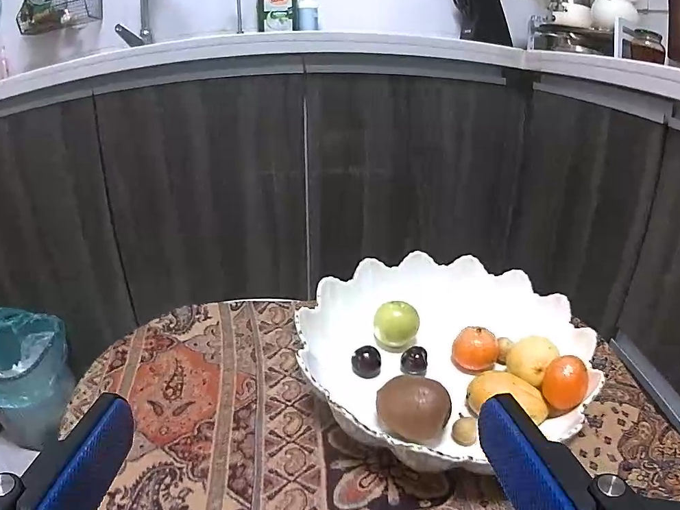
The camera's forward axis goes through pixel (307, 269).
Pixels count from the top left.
Locate the green apple in 3D relative to the camera. Output x, y, z in millimetres, where the axes are x right, y down, z forward. -> 89, 43, 408
